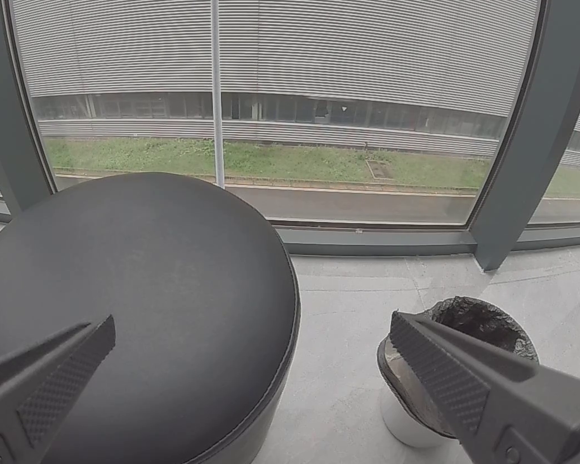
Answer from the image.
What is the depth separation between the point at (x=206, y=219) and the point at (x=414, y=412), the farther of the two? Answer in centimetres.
10.1 centimetres farther.
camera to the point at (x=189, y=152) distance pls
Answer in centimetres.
71.4 centimetres.
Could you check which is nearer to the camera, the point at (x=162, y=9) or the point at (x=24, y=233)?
The point at (x=24, y=233), it seems.
